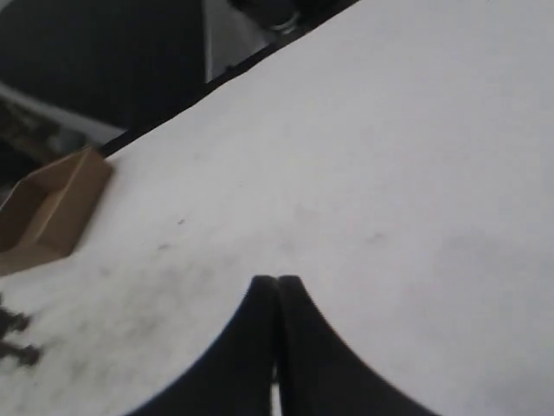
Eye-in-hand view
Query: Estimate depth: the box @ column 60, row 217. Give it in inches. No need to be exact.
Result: It's roughly 19 inches from the lens.
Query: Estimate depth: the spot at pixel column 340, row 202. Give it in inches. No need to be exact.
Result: It's roughly 12 inches from the lens.
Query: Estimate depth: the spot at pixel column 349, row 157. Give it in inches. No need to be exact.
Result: It's roughly 13 inches from the lens.
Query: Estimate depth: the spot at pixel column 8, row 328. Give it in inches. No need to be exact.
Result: It's roughly 16 inches from the lens.
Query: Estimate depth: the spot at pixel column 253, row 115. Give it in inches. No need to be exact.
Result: It's roughly 18 inches from the lens.
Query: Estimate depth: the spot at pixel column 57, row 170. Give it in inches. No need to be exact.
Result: It's roughly 23 inches from the lens.
